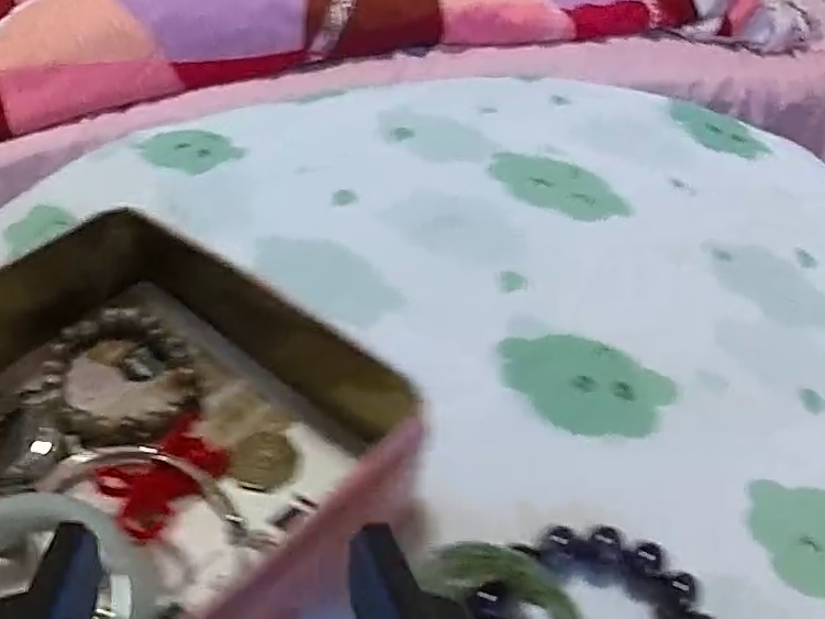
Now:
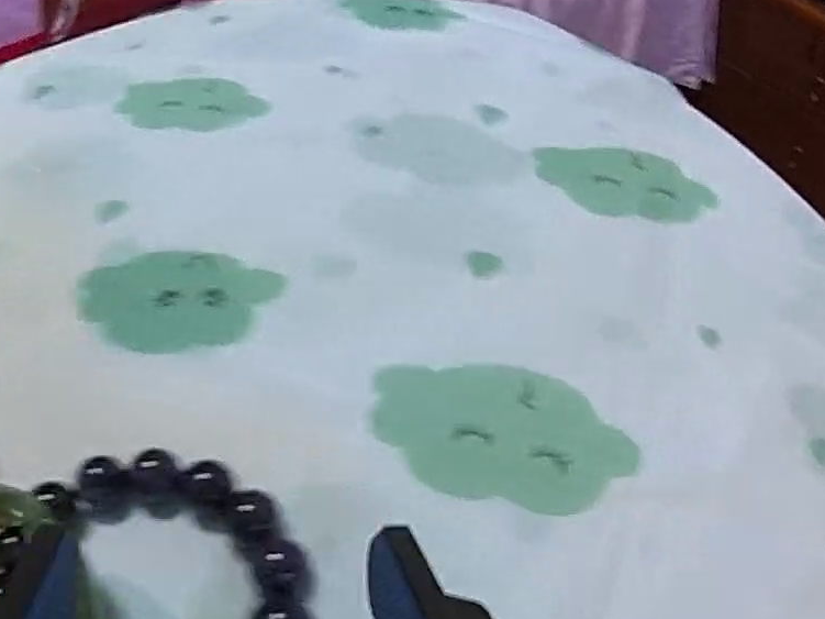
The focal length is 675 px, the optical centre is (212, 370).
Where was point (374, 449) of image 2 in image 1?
[751, 547]
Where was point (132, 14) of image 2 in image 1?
[391, 49]
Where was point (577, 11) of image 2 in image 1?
[786, 119]
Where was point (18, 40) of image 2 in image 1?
[275, 52]
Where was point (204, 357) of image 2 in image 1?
[623, 446]
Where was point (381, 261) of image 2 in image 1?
[745, 384]
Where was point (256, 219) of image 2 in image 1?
[645, 322]
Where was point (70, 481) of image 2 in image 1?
[533, 545]
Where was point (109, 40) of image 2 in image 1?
[459, 95]
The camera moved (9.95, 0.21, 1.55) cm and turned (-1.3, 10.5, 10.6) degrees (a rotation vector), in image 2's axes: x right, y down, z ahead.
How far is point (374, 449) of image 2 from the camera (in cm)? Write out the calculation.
Same point in image 1: (751, 547)
Lens distortion: too large to triangulate
Estimated depth ≈ 16.4 cm
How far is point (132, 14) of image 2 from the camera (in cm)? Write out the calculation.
Same point in image 1: (391, 49)
Lens distortion: too large to triangulate
Estimated depth ≈ 73.8 cm
